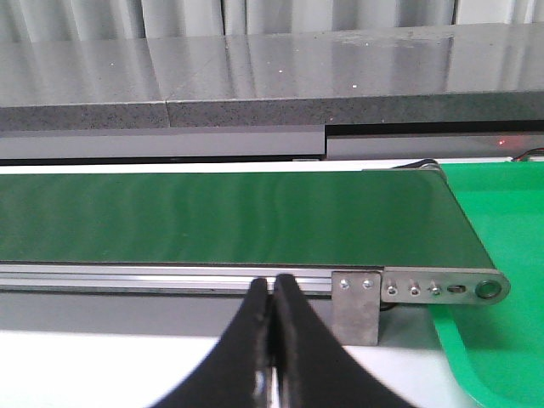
I need to know if the green tray at [501, 256] is closer than 230 millimeters to the camera. Answer yes or no. No
I need to know if the spot at [136, 393] is closer than 450 millimeters to the camera. Answer yes or no. Yes
I need to know if the spot at [157, 266] is closer than 200 millimeters to the camera. Answer yes or no. No
I need to know if the spot at [21, 357] is closer than 140 millimeters to the camera. Answer yes or no. No
I need to know if the spot at [381, 154] is closer than 300 millimeters to the camera. Answer yes or no. No
